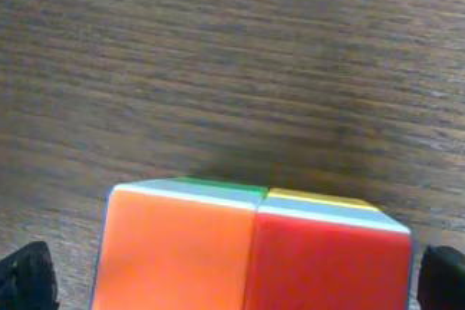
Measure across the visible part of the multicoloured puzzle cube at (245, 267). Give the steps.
Actual span ≈ 4.9 cm
Edges: (98, 267), (409, 267)
Apparent span = 409 - 98 = 311 px
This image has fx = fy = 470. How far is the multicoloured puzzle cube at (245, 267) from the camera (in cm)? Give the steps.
Distance = focal length · actual span / apparent span = 470 · 4.9 / 311 = 7.4 cm
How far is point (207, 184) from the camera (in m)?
0.11
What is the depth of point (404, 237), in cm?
7.2
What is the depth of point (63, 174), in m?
0.13
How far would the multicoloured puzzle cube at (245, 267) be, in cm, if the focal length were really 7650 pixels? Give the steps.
Distance = focal length · actual span / apparent span = 7650 · 4.9 / 311 = 120.5 cm
